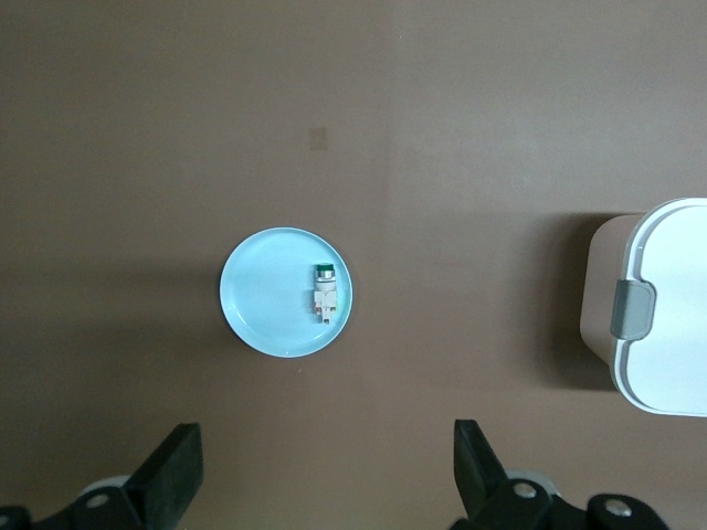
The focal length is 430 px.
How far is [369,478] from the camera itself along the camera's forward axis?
65.8cm

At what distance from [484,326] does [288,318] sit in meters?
0.281

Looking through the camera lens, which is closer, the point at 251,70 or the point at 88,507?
the point at 88,507

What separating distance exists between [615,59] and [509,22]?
148mm

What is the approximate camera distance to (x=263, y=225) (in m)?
0.600

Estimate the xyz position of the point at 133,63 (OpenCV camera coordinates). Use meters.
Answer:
(-0.300, -0.277, 0.569)

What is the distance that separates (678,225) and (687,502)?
48.7cm

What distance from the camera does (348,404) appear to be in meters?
0.639

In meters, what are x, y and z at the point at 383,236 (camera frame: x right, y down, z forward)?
(0.037, -0.046, 0.600)

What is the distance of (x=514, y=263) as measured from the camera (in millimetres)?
601

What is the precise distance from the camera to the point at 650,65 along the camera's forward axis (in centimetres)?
55.7

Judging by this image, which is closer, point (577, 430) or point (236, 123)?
point (236, 123)

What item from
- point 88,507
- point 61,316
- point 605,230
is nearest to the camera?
point 88,507

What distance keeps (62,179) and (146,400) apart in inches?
13.45

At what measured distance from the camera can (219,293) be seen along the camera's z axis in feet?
2.017

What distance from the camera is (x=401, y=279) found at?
1.997ft

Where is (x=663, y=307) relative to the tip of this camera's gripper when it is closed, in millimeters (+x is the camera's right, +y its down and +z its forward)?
(335, -22, 286)

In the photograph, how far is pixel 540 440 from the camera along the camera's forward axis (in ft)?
2.104

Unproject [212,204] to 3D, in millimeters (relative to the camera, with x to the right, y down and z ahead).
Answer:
(-202, -91, 597)

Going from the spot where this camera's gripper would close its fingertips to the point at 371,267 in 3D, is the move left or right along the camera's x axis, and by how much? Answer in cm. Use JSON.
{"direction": "right", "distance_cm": 3.1}

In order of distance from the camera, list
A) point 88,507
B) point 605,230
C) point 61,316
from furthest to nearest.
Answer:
point 61,316 → point 605,230 → point 88,507

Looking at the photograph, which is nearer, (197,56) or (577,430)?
(197,56)

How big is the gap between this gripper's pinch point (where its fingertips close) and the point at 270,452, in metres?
0.550

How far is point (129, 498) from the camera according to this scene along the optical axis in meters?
0.110

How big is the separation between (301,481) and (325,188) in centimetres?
45.0

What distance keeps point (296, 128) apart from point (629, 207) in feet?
1.539

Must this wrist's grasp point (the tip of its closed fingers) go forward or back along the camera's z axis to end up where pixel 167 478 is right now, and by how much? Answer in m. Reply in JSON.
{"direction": "back", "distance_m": 0.041}
